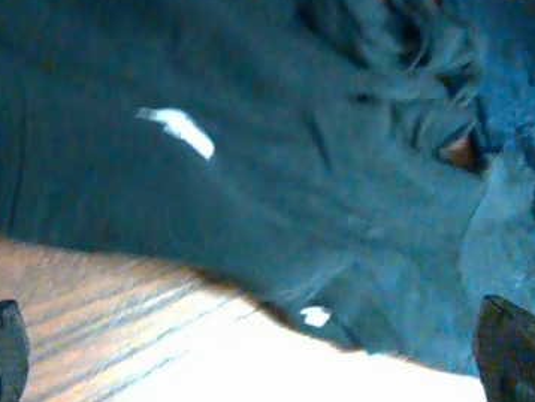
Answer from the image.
**Question:** Estimate how much forward motion is left before the fingertips draw level with the shirt seen at <148, 78>. Reply in plain English.
**Answer:** Along the gripper's pointing direction, the shirt seen at <148, 78> lies ahead of the fingertips by 5.4 inches.

**Question:** so is the shirt seen at <148, 78> left of the tool tip or what
**Answer:** yes

**Question:** up or down, end-effector frame, gripper line to the shirt seen at <148, 78>, how far
Reply in plain English.
**Answer:** The end-effector-frame vertical offset from the gripper line to the shirt seen at <148, 78> comes out to 0.3 inches up.

